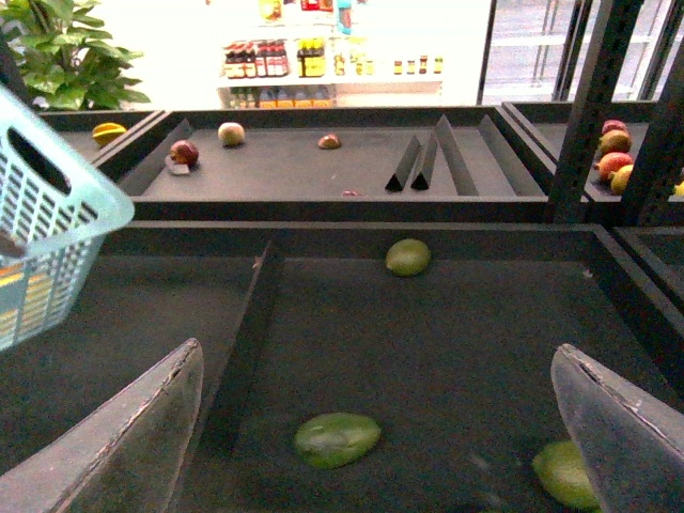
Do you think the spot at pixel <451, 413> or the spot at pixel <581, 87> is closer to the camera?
spot at pixel <451, 413>
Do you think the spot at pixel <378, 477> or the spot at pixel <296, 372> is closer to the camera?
spot at pixel <378, 477>
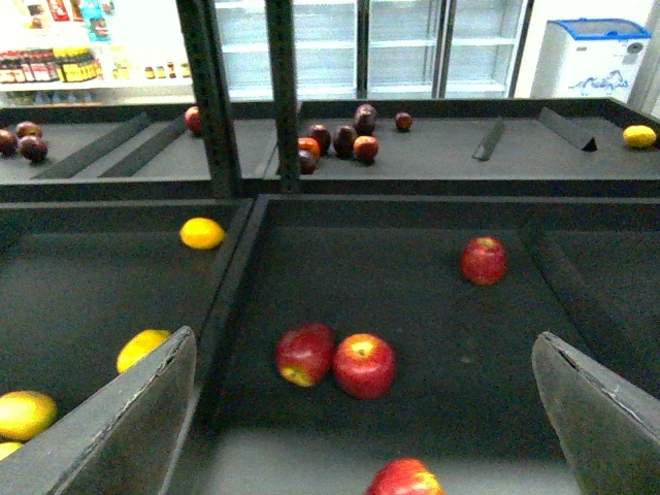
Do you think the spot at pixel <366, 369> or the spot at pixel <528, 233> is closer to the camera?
spot at pixel <366, 369>
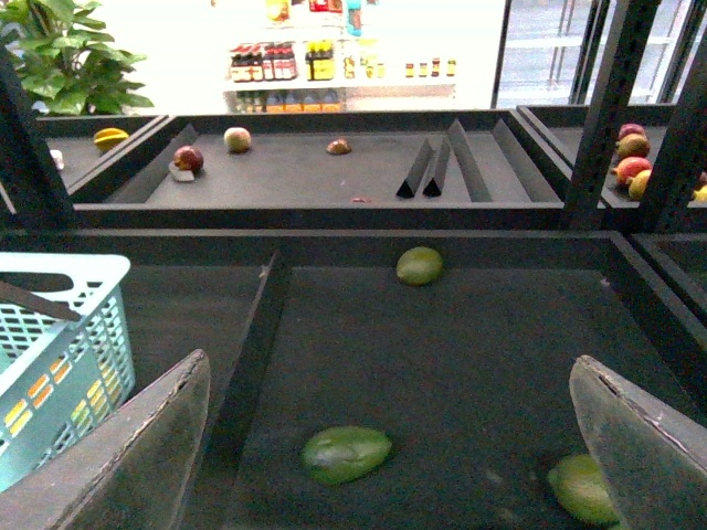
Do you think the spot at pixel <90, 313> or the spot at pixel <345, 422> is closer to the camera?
spot at pixel <90, 313>
